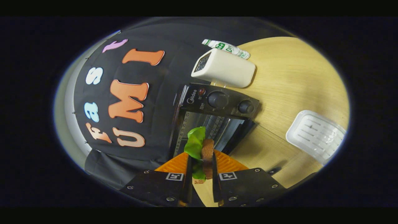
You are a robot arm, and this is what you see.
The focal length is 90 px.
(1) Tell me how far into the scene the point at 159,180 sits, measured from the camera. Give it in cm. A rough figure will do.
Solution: 6 cm
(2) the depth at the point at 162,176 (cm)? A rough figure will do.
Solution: 7 cm
